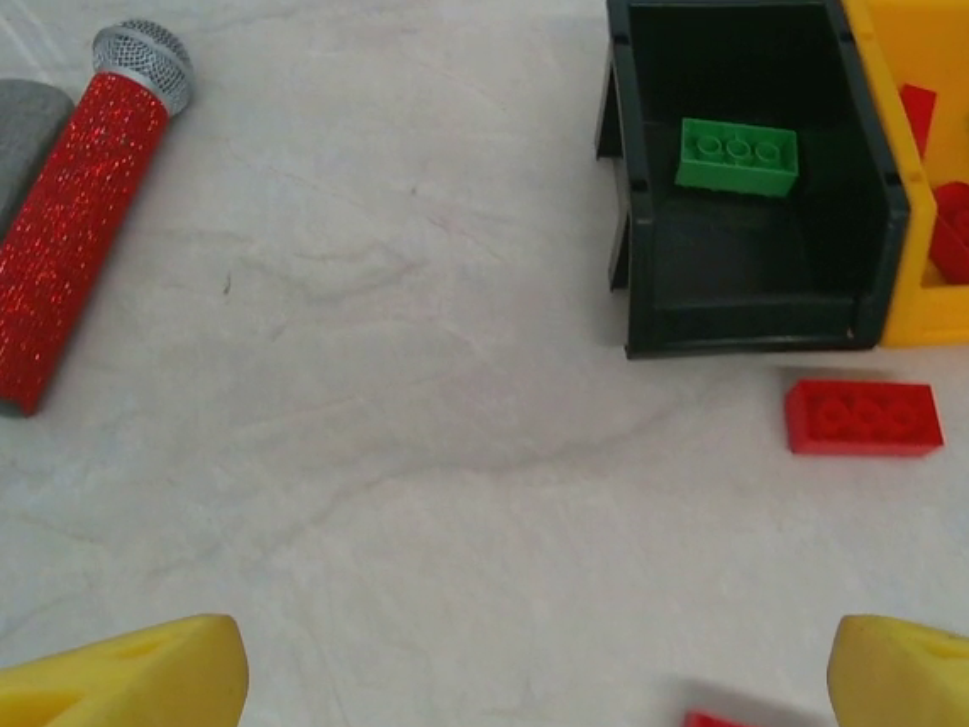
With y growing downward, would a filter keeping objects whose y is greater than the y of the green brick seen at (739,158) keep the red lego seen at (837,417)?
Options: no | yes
yes

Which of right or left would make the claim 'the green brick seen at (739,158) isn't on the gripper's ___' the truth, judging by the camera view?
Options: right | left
left

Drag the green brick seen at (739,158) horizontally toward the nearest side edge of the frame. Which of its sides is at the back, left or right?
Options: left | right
left

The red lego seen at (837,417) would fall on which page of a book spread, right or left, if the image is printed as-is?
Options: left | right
right

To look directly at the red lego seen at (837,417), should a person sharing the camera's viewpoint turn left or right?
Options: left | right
right

